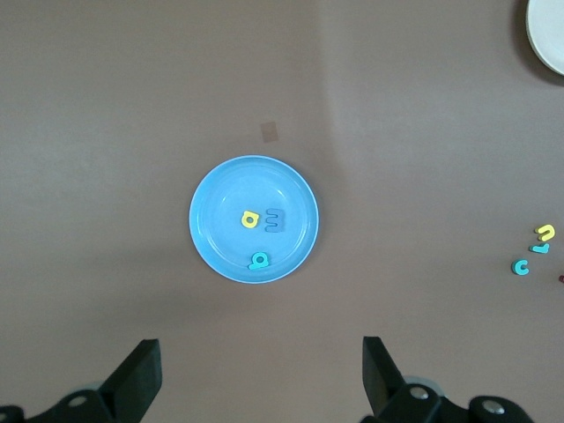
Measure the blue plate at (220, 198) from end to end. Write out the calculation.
Actual span: about 20.0 cm
Endpoints: (189, 219), (319, 219)
Span in pixels = 319 - 189 = 130 px
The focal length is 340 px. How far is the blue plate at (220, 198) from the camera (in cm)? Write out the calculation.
Depth = focal length * actual span / span in pixels = 340 * 20.0 / 130 = 52.3 cm
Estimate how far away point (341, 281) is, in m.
0.557
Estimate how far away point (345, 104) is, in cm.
53.1
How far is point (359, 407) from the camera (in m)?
0.578
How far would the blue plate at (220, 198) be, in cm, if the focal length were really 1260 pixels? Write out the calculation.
Depth = focal length * actual span / span in pixels = 1260 * 20.0 / 130 = 193.8 cm
